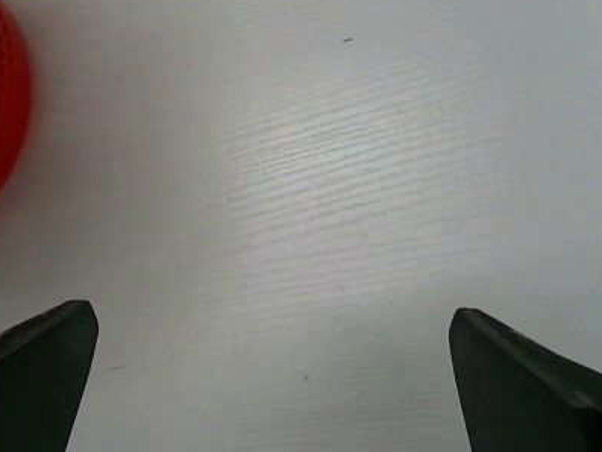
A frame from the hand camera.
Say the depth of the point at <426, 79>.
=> Around 0.297 m.
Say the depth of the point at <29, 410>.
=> Around 0.111 m.
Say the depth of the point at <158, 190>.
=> Around 0.322 m.
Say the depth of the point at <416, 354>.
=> Around 0.280 m.
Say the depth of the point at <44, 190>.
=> Around 0.339 m.
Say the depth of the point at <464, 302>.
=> Around 0.278 m.
